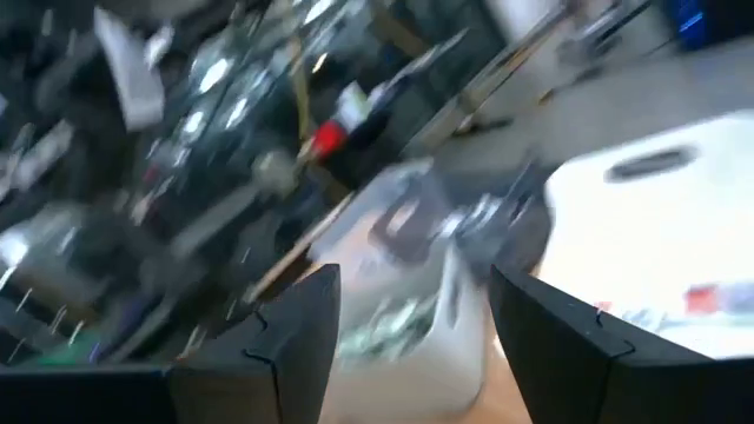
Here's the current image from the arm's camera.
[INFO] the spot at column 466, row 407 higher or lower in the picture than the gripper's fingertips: lower
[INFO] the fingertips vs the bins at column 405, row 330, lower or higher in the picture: higher
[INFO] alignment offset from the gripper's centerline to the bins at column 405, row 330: right 1.0 cm, down 17.5 cm
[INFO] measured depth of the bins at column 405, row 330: 36.1 cm
